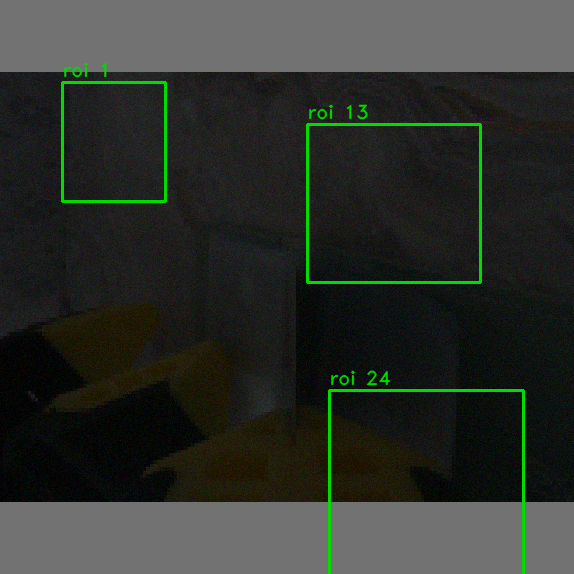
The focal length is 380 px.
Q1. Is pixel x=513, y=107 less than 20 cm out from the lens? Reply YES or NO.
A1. YES

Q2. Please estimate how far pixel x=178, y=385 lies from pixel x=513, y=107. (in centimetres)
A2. 12.1 cm

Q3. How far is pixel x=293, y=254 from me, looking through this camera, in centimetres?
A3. 13.5 cm

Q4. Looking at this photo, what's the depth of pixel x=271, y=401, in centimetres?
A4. 14.5 cm

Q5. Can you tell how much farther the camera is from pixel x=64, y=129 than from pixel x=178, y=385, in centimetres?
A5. 35.7 cm

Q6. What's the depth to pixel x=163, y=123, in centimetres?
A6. 22.5 cm

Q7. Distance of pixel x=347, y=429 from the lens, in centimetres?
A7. 7.8 cm

